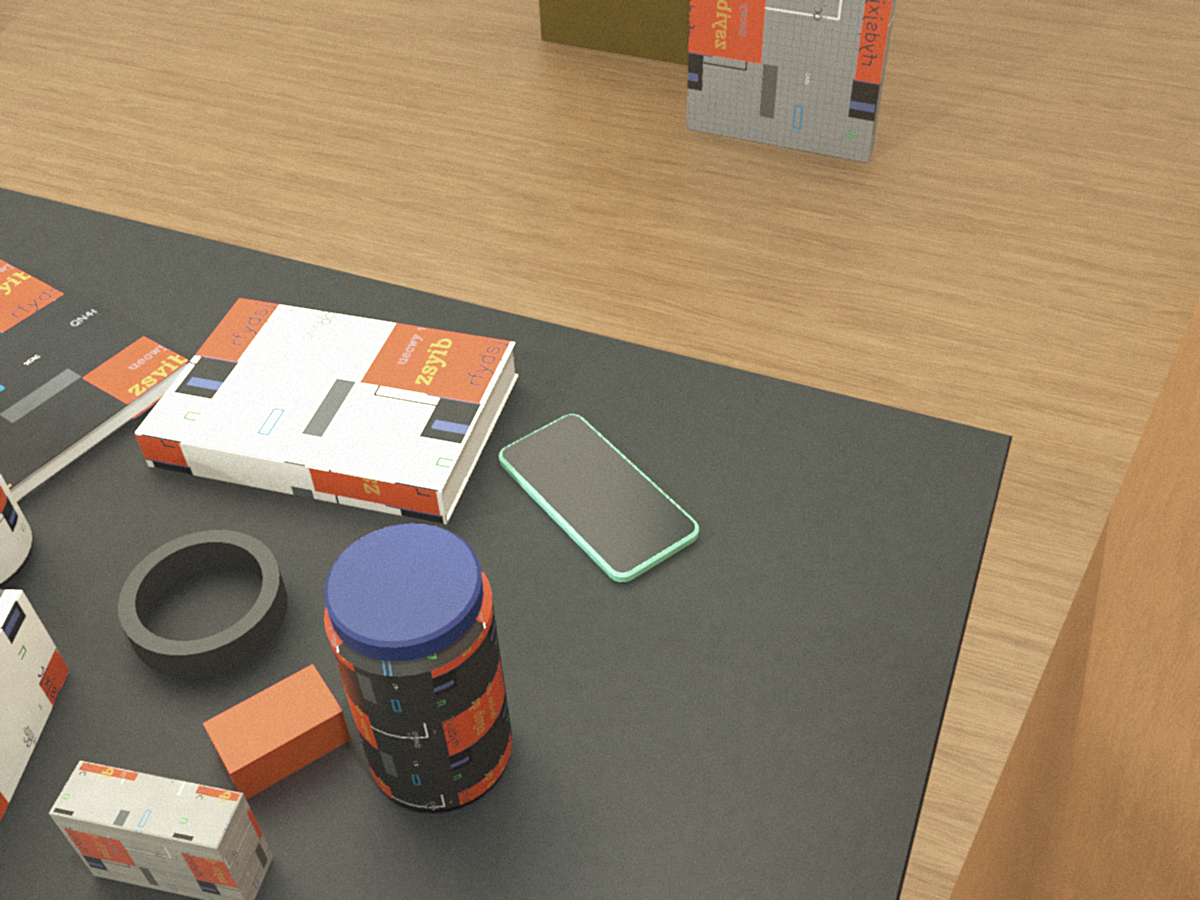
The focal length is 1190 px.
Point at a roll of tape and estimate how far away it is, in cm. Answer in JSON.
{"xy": [221, 644], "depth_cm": 69.1}
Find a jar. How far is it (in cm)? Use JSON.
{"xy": [420, 663], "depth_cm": 54.6}
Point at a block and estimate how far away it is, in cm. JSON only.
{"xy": [278, 731], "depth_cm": 64.3}
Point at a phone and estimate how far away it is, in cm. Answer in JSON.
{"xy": [599, 497], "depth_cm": 78.6}
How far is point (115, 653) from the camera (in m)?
0.718
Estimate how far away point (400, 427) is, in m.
0.804
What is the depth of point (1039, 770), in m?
0.850
